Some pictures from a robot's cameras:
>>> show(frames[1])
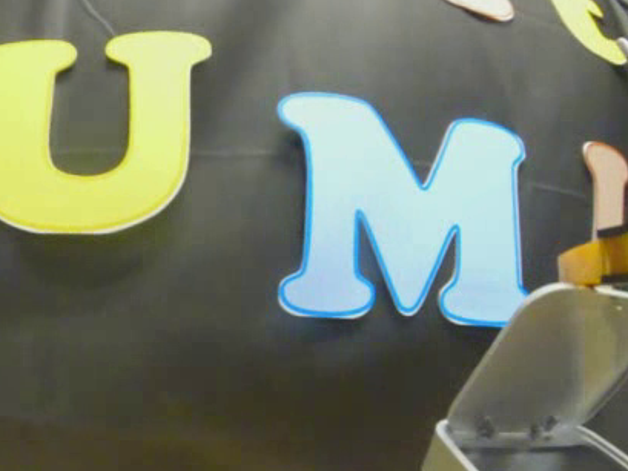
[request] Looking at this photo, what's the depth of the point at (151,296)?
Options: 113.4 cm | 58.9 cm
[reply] 58.9 cm
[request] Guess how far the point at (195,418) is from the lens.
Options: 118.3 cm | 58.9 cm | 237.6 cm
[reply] 58.9 cm
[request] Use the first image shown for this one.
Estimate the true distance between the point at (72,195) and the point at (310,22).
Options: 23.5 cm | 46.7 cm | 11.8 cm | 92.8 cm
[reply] 46.7 cm
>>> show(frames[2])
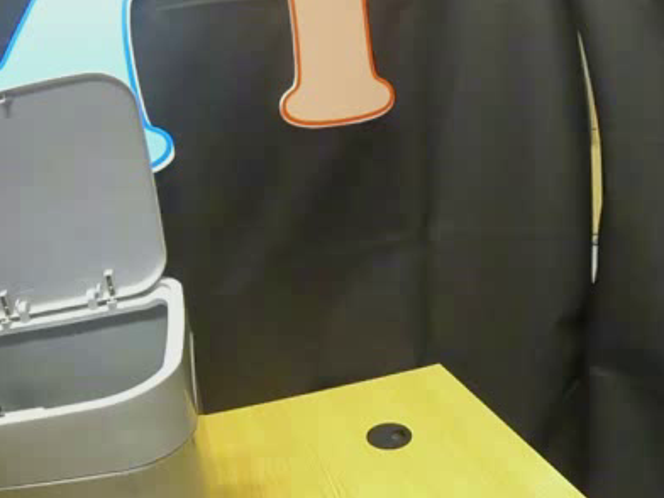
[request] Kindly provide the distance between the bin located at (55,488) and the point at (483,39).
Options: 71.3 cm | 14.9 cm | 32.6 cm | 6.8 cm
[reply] 71.3 cm
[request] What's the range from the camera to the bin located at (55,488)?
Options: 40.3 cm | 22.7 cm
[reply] 22.7 cm
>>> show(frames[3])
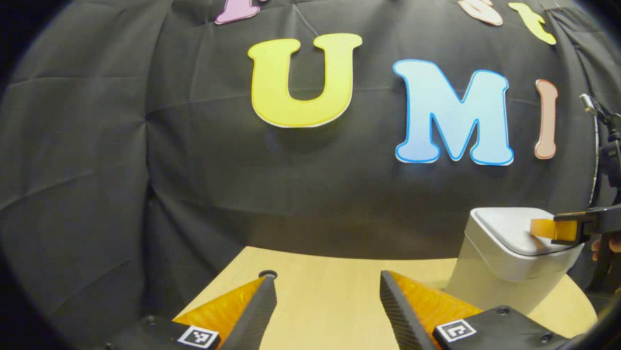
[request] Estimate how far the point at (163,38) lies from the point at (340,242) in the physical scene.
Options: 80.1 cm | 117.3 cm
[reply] 117.3 cm
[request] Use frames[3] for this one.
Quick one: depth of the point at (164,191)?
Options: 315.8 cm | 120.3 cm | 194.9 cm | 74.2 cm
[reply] 74.2 cm
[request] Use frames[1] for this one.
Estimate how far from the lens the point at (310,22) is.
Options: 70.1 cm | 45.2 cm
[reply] 70.1 cm
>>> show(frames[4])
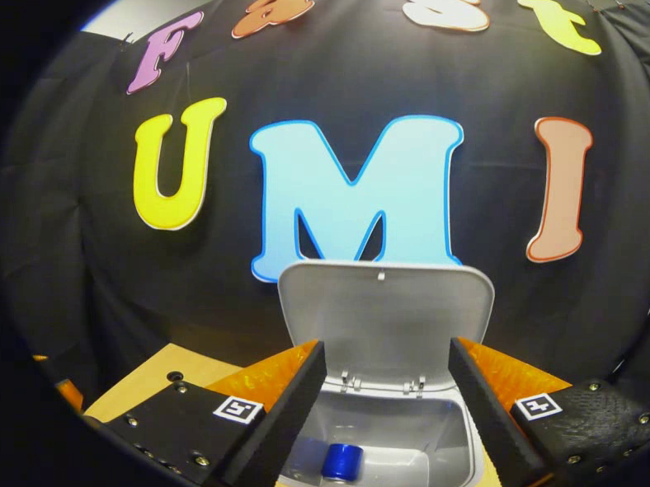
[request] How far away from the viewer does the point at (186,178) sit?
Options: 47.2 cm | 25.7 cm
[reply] 47.2 cm
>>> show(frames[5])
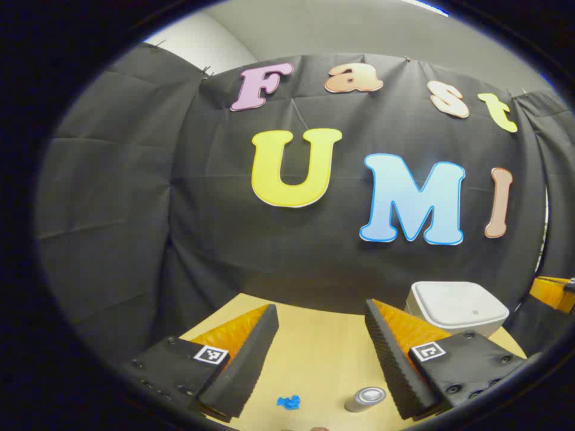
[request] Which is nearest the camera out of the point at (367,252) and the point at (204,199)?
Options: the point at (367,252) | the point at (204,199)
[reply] the point at (367,252)
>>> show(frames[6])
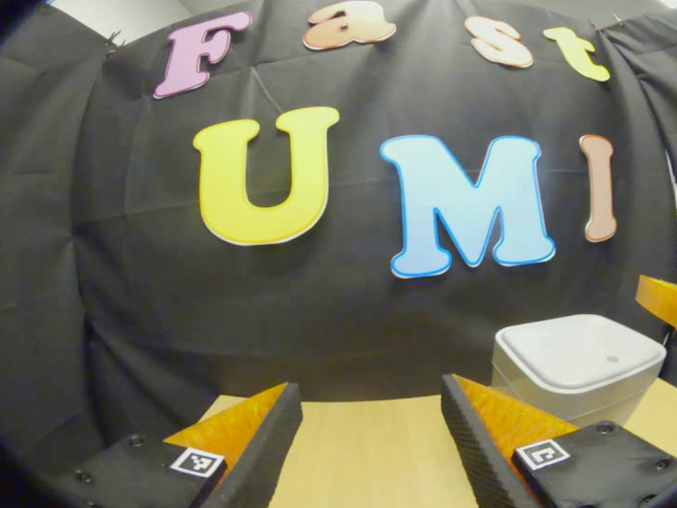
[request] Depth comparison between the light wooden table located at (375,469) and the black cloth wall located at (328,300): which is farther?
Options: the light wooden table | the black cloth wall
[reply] the black cloth wall
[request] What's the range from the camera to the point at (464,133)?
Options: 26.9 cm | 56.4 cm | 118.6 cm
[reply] 56.4 cm
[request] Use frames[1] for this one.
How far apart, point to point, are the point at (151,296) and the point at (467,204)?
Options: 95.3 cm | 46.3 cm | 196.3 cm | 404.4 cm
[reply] 46.3 cm
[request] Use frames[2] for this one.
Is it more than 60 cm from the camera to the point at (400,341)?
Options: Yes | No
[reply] Yes
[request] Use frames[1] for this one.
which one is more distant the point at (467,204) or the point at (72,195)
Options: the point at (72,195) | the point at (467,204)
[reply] the point at (467,204)
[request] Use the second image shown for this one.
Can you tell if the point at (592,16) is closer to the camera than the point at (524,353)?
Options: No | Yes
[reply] Yes
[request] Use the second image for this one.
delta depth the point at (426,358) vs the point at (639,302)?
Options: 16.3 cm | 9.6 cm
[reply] 16.3 cm
